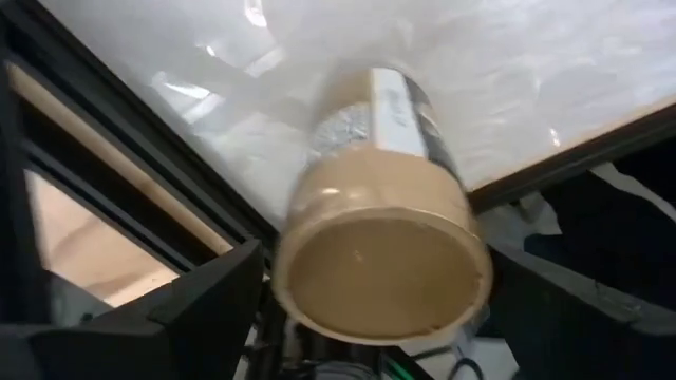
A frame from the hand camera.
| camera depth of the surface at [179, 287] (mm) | 72 |
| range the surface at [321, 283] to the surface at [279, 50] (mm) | 124 |
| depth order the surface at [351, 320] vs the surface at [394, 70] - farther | surface at [394, 70] |
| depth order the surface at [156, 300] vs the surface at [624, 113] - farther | surface at [624, 113] |
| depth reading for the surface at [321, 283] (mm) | 97 |
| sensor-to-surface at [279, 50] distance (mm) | 170 |
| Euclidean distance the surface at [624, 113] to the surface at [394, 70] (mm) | 134 |
